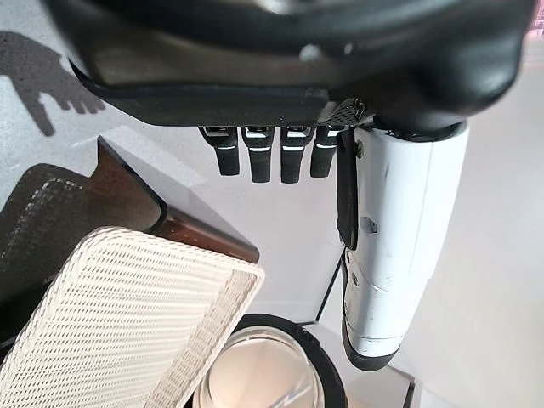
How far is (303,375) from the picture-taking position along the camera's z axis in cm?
64.8

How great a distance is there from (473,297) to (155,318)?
1.333m

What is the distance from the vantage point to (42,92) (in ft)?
1.424

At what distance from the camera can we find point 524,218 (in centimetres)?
110.6

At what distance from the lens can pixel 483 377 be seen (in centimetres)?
128.3

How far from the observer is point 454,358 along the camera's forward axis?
1.292 m

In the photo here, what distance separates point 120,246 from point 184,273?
4.94 inches

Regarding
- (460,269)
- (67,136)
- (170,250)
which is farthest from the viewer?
(460,269)

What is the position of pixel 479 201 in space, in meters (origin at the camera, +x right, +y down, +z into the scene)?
(0.807, 0.004, 1.113)

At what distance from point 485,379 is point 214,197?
1.510 meters

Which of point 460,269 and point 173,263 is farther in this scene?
point 460,269

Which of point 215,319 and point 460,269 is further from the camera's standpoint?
point 460,269

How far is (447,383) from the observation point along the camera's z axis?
1328 mm

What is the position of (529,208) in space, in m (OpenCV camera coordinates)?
(0.995, 0.030, 1.096)

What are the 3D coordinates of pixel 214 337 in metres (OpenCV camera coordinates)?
(-0.116, 0.241, 0.484)

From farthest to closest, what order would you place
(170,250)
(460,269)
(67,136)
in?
(460,269) → (67,136) → (170,250)

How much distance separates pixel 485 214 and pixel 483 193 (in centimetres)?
9.1

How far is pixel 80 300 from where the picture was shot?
297 mm

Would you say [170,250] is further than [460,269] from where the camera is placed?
No

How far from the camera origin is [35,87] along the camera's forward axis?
0.426 metres

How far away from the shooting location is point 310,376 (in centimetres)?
64.4

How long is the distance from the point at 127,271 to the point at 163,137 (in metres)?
0.391

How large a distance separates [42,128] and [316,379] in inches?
29.11
